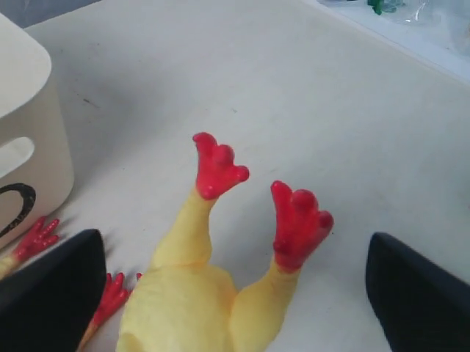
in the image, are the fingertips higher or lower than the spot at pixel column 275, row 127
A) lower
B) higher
A) lower
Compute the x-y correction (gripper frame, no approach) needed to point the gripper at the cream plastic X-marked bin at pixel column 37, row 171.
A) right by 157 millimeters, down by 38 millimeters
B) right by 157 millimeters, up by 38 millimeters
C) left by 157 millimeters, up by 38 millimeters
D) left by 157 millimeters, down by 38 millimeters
D) left by 157 millimeters, down by 38 millimeters
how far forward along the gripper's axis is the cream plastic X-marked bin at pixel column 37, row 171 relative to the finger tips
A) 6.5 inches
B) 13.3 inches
A) 6.5 inches
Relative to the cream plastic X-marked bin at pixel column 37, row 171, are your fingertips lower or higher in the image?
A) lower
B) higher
A) lower
